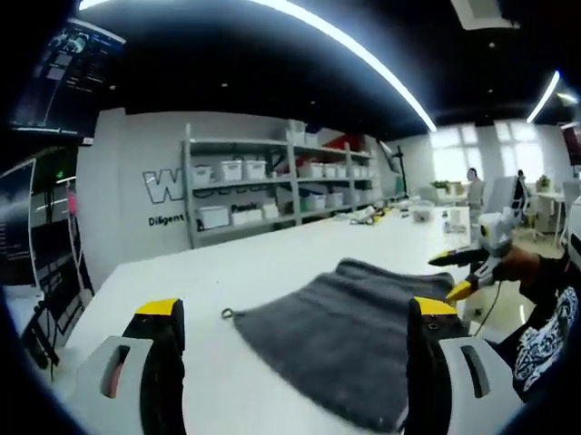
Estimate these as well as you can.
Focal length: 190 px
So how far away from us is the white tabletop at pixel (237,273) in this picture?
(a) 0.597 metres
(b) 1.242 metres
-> (a)
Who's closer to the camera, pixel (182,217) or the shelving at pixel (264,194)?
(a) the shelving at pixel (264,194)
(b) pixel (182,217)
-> (b)
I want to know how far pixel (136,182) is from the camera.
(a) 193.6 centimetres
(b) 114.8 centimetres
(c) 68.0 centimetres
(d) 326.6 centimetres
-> (a)
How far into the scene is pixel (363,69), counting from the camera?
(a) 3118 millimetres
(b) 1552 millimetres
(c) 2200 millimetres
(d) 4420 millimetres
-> (c)
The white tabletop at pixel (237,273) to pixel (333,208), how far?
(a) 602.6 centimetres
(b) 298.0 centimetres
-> (b)
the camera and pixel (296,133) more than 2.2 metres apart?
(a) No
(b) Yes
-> (b)
